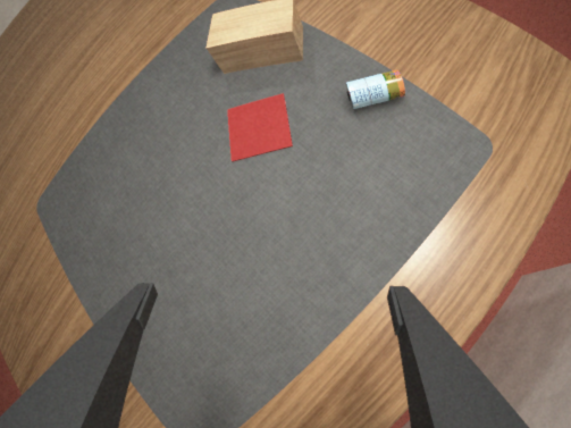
Find the distance between the tile near <259, 127> and the block near <257, 35>.
=> 9.2 centimetres
Of the two, the tile near <259, 127> and pixel <510, 140>, which is closest to the camera?
=> pixel <510, 140>
Camera distance of the battery near <376, 89>?
=> 29.0 centimetres
How much extra depth does pixel <167, 95> have over the block near <257, 35>?
=> 7.3 centimetres
Say the depth of pixel <97, 228>.
=> 36.3 centimetres
Which is at less depth: pixel <198, 273> or pixel <191, 97>?
=> pixel <198, 273>
